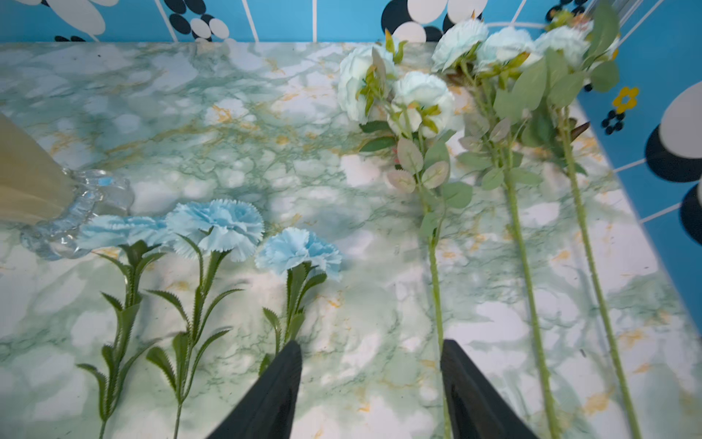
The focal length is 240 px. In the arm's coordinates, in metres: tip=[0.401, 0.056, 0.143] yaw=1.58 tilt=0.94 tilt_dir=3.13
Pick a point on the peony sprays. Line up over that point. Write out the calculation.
Peony sprays: pixel (421, 96)
Going straight down, the gripper lands at: (359, 351)
Offset right in the picture: about 0.062 m
Offset up in the picture: about 0.232 m
Picture right, in the arm's axes = (cos(yaw), sin(yaw)) = (cos(1.58), sin(1.58)) = (-0.009, 1.000)
Picture up, in the arm's axes = (-sin(yaw), cos(yaw)) = (-1.000, -0.009)
Move = offset right * picture right + offset up * picture up = 0.062 * (-0.009, 1.000) + 0.232 * (-1.000, -0.009) = (-0.233, 0.060) m
Target = tip + move = (0.401, 0.056) + (-0.233, 0.060) = (0.168, 0.116) m
Distance to move = sqrt((-0.233)^2 + 0.060^2) = 0.241 m
Lined up already (within 0.02 m)? 0.241 >= 0.02, so no
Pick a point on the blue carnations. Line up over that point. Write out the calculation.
Blue carnations: pixel (217, 228)
Going straight down, the gripper lands at: (359, 351)
Offset right in the picture: about -0.120 m
Offset up in the picture: about 0.084 m
Picture right, in the arm's axes = (cos(yaw), sin(yaw)) = (cos(1.58), sin(1.58)) = (-0.009, 1.000)
Picture up, in the arm's axes = (-sin(yaw), cos(yaw)) = (-1.000, -0.009)
Move = offset right * picture right + offset up * picture up = -0.120 * (-0.009, 1.000) + 0.084 * (-1.000, -0.009) = (-0.083, -0.121) m
Target = tip + move = (0.401, 0.056) + (-0.083, -0.121) = (0.318, -0.065) m
Distance to move = sqrt((-0.083)^2 + (-0.121)^2) = 0.147 m
Lined up already (within 0.02 m)? 0.147 >= 0.02, so no
